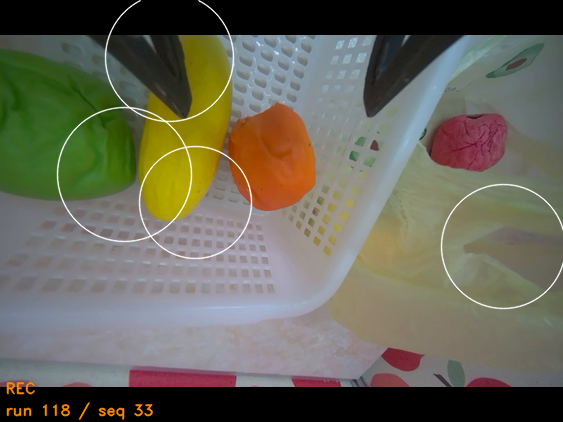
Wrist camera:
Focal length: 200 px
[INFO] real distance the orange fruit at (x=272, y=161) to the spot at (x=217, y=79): 5.6 cm
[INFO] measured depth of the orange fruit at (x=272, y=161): 12.7 cm
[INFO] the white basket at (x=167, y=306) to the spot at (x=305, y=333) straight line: 31.0 cm
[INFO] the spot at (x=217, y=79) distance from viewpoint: 11.9 cm
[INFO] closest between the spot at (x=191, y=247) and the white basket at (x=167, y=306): the white basket at (x=167, y=306)
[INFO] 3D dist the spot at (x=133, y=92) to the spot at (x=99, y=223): 9.8 cm
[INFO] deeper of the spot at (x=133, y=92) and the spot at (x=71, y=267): the spot at (x=133, y=92)
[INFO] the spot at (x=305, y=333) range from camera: 37.2 cm
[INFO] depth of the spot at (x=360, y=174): 14.7 cm
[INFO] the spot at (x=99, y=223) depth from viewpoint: 15.1 cm
